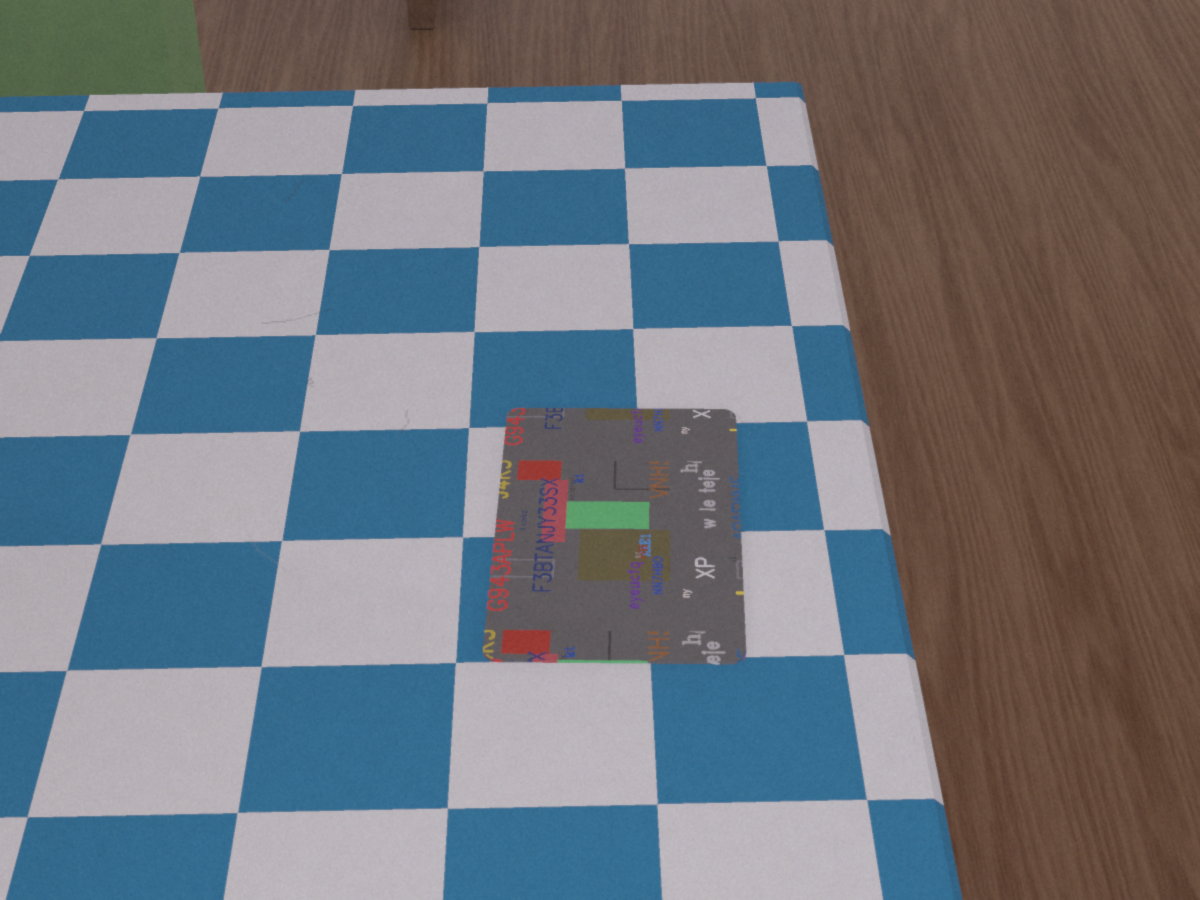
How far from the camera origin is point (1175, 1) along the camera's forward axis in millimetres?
2760

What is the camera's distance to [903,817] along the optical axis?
0.39 metres

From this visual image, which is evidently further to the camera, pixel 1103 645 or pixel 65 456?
pixel 1103 645

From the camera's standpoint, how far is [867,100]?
2.55 meters

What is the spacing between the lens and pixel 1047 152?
8.028ft

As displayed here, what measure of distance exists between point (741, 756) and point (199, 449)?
15.6cm

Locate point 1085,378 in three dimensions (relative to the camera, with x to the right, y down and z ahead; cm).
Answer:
(49.1, -7.2, 208.7)

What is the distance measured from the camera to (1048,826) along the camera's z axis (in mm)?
1616

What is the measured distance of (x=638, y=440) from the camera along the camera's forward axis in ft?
1.57

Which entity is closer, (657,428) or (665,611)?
(665,611)

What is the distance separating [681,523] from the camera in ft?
1.49

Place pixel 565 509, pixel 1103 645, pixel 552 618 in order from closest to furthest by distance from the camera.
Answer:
pixel 552 618
pixel 565 509
pixel 1103 645

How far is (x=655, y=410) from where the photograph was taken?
0.49m

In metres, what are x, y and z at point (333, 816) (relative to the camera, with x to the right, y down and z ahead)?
(-0.050, 0.069, 0.389)

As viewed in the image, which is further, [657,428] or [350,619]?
[657,428]

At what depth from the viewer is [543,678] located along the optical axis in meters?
0.42

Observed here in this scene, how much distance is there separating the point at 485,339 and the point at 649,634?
11.5 cm

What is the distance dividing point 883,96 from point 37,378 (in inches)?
84.95

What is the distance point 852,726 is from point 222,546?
0.14 meters

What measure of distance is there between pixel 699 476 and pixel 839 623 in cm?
5.6

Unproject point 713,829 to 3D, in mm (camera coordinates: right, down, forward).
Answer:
(21, 71, 385)

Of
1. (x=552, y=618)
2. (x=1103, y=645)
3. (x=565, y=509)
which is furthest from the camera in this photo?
(x=1103, y=645)
